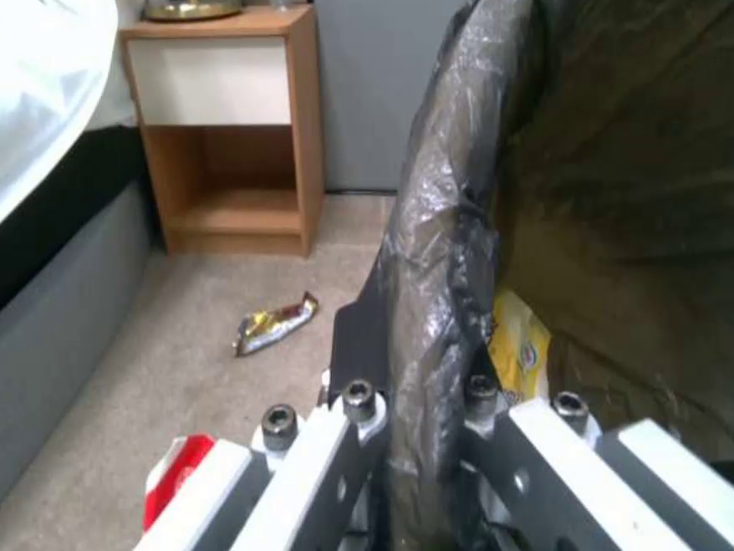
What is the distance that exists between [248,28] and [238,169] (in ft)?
1.673

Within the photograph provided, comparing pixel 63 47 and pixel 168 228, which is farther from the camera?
pixel 168 228

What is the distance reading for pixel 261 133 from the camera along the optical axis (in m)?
1.269

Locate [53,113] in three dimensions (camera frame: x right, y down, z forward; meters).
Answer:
(-0.503, -0.195, 0.641)

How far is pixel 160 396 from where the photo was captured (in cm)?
75.5

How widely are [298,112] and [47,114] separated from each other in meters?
0.473

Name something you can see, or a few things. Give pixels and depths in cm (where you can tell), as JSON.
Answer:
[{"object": "gold wrapper", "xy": [274, 326], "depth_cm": 85.1}, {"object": "dark bag", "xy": [446, 252]}]

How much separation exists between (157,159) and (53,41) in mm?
365

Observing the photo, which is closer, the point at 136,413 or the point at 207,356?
the point at 136,413

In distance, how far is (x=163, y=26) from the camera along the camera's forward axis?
0.876m

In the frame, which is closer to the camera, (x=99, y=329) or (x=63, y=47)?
(x=63, y=47)

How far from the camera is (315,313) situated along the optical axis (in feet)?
3.012

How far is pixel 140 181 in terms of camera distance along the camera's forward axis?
101.6cm

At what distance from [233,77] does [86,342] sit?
50.6cm

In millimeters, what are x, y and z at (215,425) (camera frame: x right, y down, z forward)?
(-268, 198, 713)

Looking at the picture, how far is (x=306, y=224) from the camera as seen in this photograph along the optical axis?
105.4cm

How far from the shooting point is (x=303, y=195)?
101.7 centimetres

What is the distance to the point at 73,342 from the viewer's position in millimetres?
752
